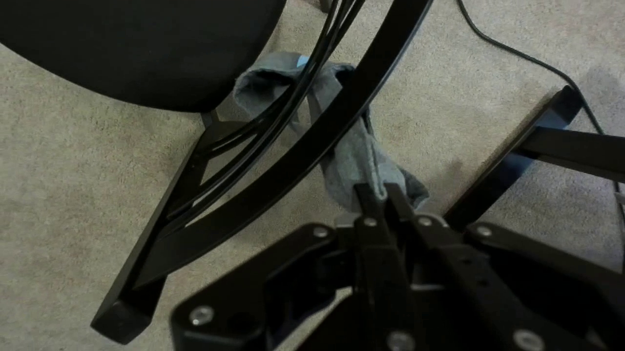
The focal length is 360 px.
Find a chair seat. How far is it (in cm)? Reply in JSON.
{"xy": [157, 52], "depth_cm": 56.6}
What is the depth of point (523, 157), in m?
1.03
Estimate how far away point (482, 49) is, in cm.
103.1
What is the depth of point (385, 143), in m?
1.08
